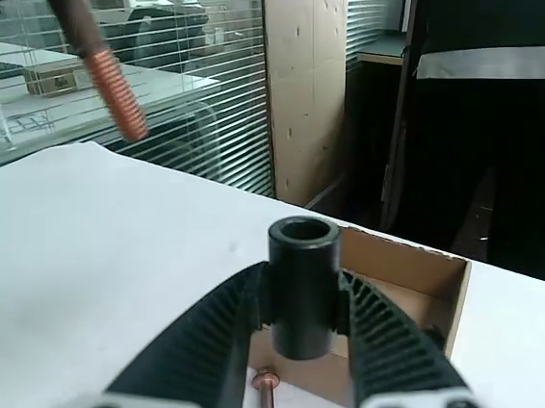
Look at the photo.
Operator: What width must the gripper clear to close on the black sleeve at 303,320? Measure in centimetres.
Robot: Best guess: 2.2 centimetres.
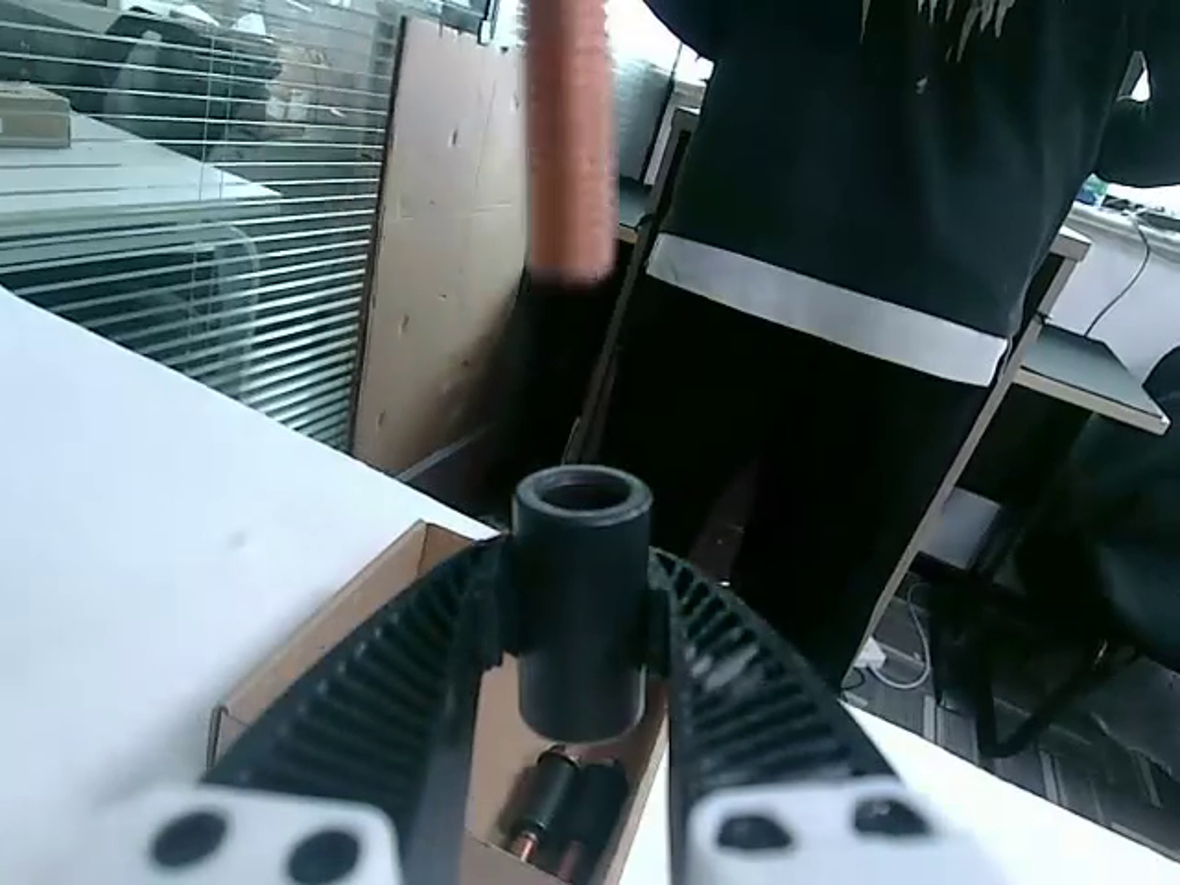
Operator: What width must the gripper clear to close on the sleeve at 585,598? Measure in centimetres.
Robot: Best guess: 2.2 centimetres.
